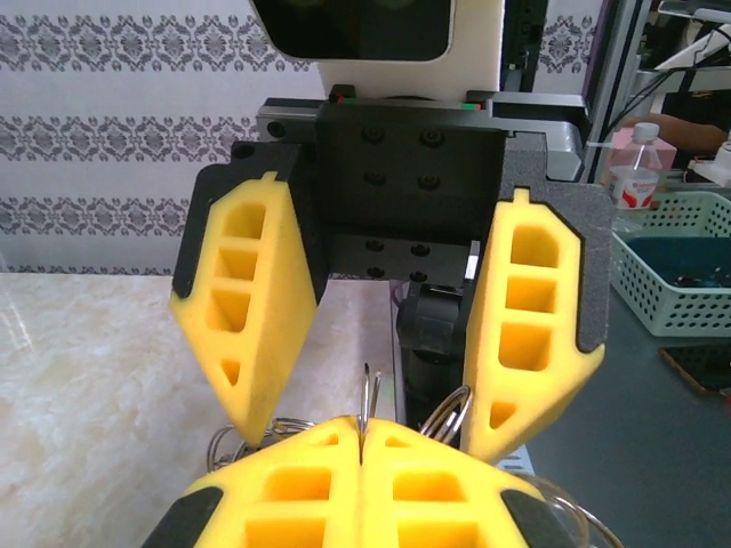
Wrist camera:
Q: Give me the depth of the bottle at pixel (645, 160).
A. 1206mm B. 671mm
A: B
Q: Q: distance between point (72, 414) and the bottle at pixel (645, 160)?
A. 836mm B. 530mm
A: A
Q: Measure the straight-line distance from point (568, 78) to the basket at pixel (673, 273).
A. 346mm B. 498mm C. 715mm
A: A
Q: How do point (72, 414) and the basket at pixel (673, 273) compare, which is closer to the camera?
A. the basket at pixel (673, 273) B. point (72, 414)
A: B
